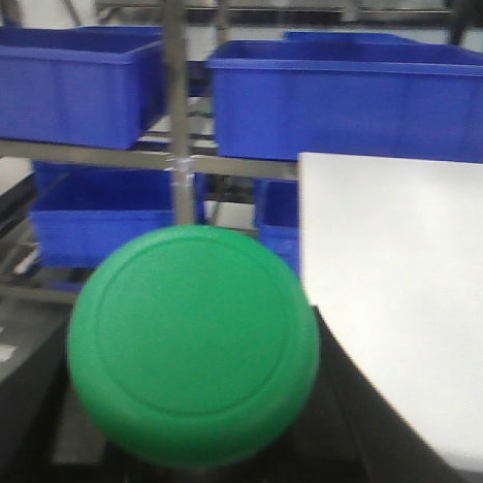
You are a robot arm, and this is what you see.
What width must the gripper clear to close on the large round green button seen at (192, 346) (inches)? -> ~1.5 in
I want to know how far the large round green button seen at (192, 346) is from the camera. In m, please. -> ~0.076 m
